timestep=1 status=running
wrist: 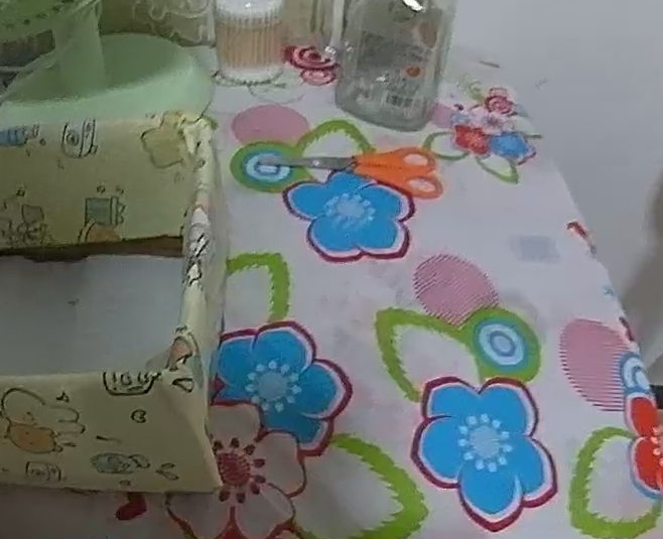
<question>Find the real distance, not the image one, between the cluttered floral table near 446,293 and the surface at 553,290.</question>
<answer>Roughly 7.7 centimetres</answer>
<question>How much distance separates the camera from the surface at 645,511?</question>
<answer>Roughly 29.2 centimetres</answer>
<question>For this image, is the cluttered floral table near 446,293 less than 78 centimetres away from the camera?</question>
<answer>Yes</answer>
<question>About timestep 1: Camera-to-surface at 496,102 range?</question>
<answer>Roughly 53.2 centimetres</answer>
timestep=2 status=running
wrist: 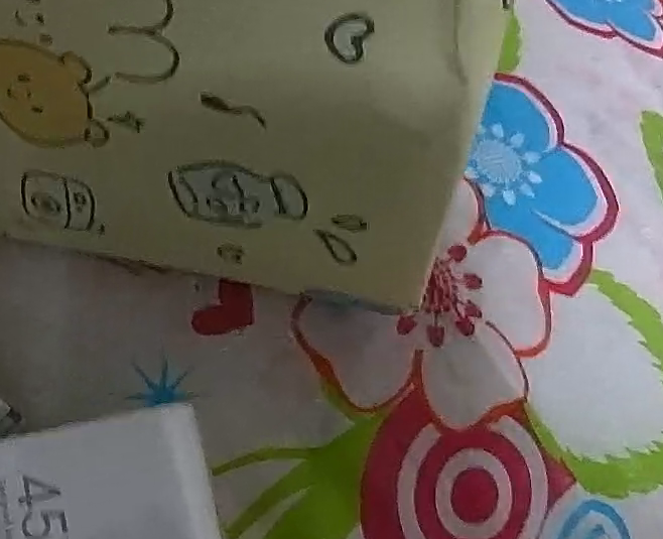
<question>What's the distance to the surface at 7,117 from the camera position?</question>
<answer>Roughly 9.2 centimetres</answer>
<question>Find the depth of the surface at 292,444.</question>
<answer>Roughly 13.3 centimetres</answer>
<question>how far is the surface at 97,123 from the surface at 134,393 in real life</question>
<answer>Roughly 6.6 centimetres</answer>
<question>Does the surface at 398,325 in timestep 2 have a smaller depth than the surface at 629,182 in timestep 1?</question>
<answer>Yes</answer>
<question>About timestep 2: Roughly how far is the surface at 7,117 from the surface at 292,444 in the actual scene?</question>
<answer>Roughly 8.9 centimetres</answer>
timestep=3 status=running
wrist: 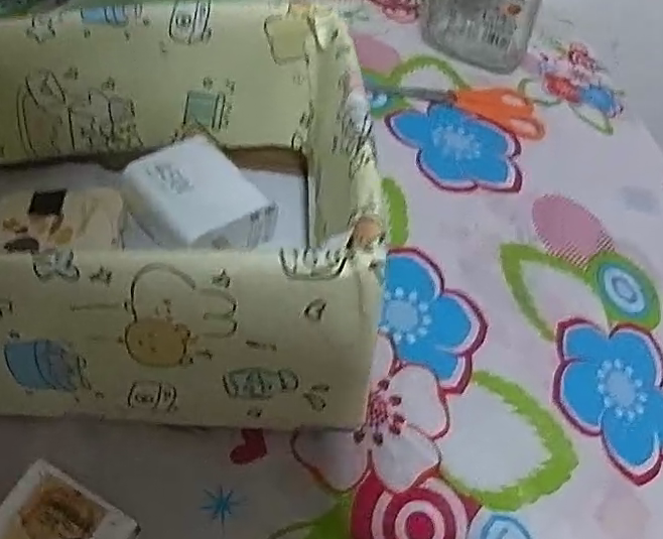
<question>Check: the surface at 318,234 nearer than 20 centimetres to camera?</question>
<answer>No</answer>
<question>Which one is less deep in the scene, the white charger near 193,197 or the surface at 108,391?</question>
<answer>The surface at 108,391</answer>
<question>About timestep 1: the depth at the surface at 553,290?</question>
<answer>Roughly 38.6 centimetres</answer>
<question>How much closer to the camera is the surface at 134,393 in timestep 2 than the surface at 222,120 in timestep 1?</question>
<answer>33.2 centimetres</answer>
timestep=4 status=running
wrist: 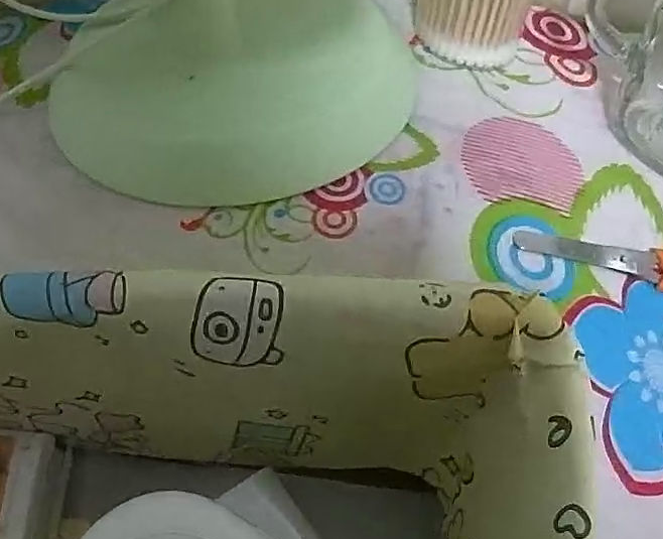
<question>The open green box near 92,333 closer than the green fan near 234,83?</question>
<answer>Yes</answer>
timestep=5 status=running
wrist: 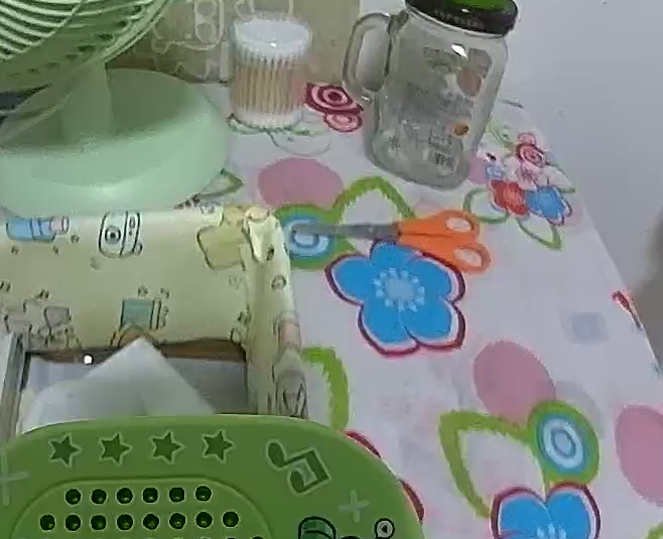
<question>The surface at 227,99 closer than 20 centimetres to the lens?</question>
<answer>No</answer>
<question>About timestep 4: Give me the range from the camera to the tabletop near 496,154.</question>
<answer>Roughly 26.9 centimetres</answer>
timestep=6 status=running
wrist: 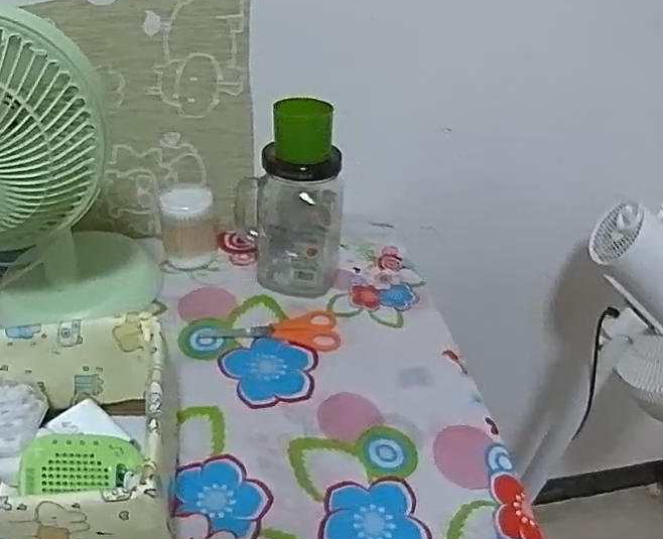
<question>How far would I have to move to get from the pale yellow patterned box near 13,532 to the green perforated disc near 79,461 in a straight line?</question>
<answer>Roughly 7.7 centimetres</answer>
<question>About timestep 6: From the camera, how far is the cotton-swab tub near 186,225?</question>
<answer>Roughly 61.3 centimetres</answer>
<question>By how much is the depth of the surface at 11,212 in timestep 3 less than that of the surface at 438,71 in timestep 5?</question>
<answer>10.7 centimetres</answer>
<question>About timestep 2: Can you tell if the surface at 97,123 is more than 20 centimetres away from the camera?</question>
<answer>No</answer>
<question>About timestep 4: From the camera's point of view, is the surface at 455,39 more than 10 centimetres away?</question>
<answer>Yes</answer>
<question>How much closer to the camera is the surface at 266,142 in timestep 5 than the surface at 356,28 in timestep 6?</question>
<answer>17.5 centimetres</answer>
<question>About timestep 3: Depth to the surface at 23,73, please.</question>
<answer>Roughly 25.4 centimetres</answer>
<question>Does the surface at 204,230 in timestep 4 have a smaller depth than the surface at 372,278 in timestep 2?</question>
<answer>No</answer>
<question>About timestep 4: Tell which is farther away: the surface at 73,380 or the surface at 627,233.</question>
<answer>The surface at 627,233</answer>
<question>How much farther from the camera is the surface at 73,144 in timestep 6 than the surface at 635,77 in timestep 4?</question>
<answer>15.3 centimetres</answer>
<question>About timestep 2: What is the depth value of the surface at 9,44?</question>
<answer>Roughly 7.7 centimetres</answer>
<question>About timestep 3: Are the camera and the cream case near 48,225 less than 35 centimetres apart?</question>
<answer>Yes</answer>
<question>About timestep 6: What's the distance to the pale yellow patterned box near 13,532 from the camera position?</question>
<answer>Roughly 29.4 centimetres</answer>
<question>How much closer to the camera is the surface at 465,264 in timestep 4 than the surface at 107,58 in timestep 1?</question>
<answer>23.9 centimetres</answer>
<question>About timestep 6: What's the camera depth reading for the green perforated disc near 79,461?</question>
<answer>Roughly 36.5 centimetres</answer>
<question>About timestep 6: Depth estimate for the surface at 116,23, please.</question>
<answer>Roughly 56.1 centimetres</answer>
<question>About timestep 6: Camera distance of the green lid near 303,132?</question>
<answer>Roughly 52.8 centimetres</answer>
